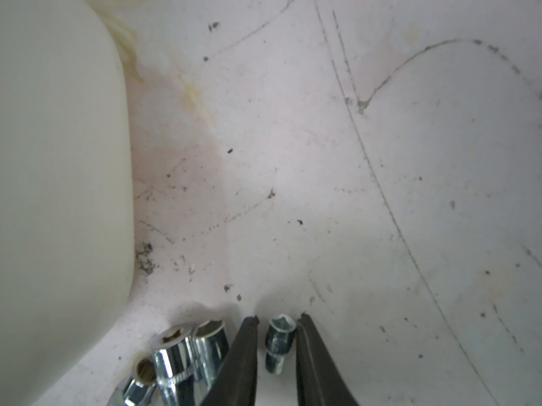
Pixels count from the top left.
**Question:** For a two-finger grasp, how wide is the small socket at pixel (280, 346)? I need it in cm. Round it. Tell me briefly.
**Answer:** Something like 1 centimeter.

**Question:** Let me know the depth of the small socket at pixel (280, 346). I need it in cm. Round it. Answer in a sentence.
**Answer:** The small socket at pixel (280, 346) sits about 9 centimeters away.

